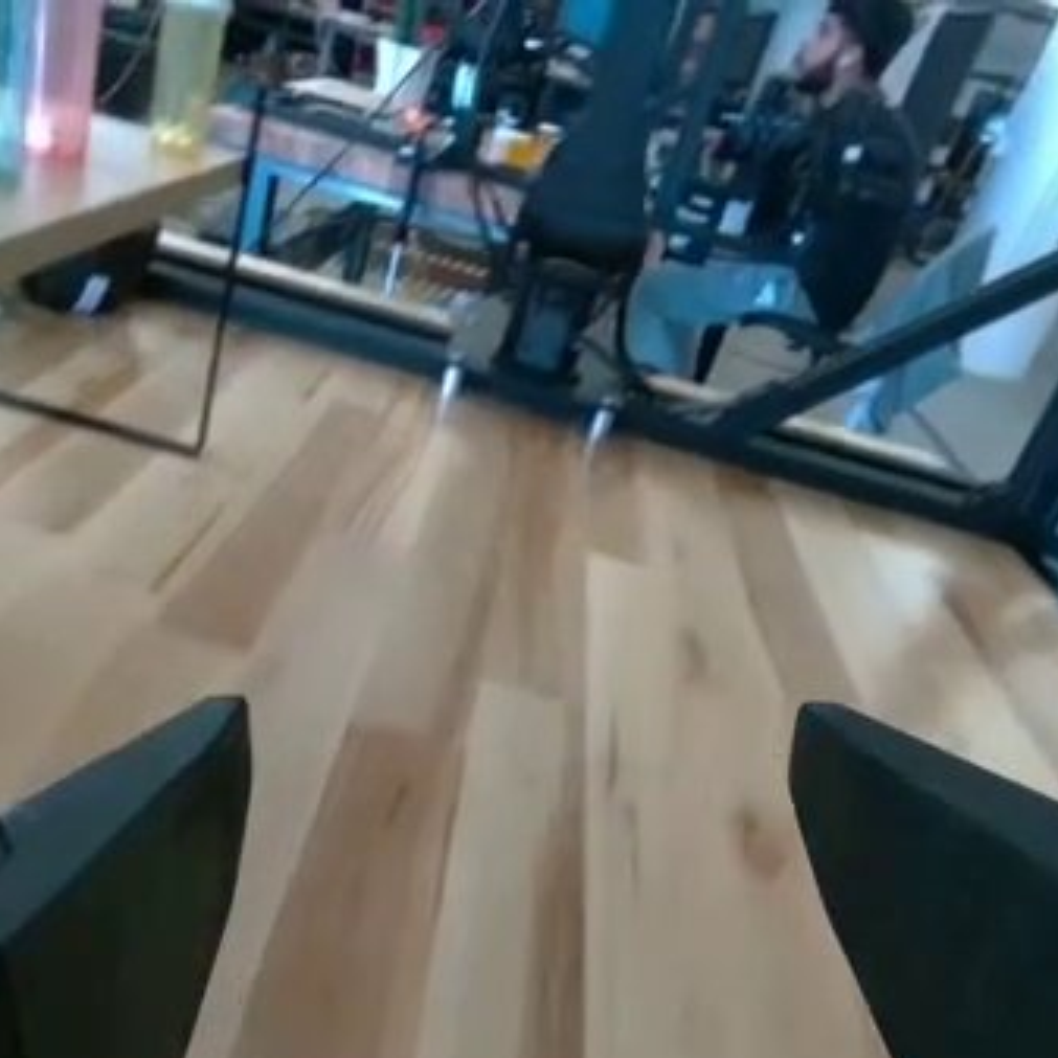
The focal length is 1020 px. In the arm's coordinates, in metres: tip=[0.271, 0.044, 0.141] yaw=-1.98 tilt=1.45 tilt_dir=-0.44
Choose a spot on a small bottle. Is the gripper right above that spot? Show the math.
Small bottle: at (61, 95)
Going straight down, the gripper lands: below the image
Offset right in the image ~ -0.154 m
Offset up in the image ~ 0.292 m
Image right, in the arm's axes = (cos(yaw), sin(yaw)) = (cos(-1.98), sin(-1.98)) = (-0.398, -0.917)
Image up, in the arm's axes = (-sin(yaw), cos(yaw)) = (0.917, -0.398)
Move = offset right * image right + offset up * image up = -0.154 * (-0.398, -0.917) + 0.292 * (0.917, -0.398) = (0.329, 0.025) m
New position = tip + move = (0.271, 0.044) + (0.329, 0.025) = (0.600, 0.069) m
Length of the move = sqrt(0.329**2 + 0.025**2) = 0.330 m
Lined up (within 0.02 m)? 0.330 >= 0.02, so no
